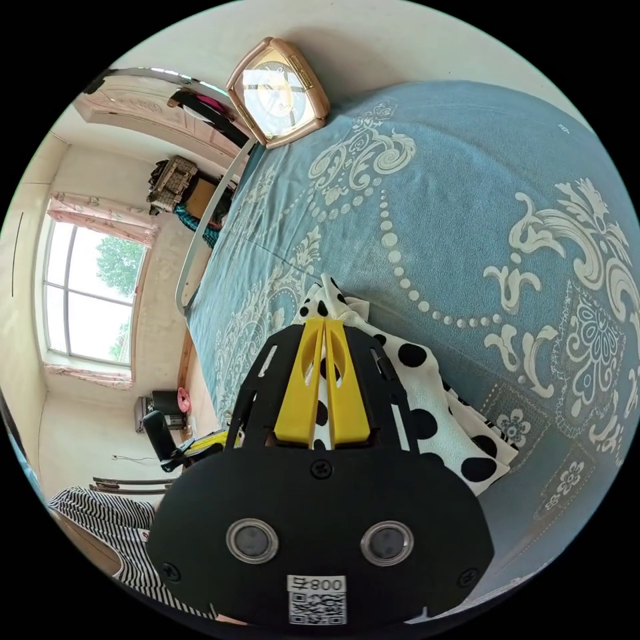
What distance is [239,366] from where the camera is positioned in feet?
1.072

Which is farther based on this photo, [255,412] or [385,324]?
[385,324]

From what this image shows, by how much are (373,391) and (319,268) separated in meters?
0.188

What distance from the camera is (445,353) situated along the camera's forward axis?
12.7cm

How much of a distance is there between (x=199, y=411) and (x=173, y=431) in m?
1.166

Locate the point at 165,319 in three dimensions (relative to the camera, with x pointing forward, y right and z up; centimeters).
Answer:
(214.1, -222.8, 8.4)

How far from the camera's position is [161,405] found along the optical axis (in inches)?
85.79

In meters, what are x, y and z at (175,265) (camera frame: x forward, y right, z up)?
(1.941, -1.912, 0.775)

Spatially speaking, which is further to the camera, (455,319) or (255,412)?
(455,319)

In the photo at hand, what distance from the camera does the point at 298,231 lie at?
0.904ft

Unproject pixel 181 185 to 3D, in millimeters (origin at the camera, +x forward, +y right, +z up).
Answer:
(1041, -1176, 1181)

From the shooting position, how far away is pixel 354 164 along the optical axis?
0.718ft

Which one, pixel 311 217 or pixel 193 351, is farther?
pixel 193 351

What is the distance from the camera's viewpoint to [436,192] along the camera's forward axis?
0.140m

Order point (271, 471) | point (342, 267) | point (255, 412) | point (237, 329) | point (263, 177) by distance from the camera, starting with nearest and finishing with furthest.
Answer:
point (271, 471), point (255, 412), point (342, 267), point (237, 329), point (263, 177)

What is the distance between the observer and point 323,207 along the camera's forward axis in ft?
0.812

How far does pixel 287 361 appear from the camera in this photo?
0.086m

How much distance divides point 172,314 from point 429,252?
118.92 inches

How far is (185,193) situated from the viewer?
1.147 metres

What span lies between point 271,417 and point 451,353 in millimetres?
135

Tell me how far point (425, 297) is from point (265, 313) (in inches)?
9.10

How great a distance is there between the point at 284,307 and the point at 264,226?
21.7 centimetres

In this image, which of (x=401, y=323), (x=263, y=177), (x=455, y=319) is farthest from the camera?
(x=263, y=177)
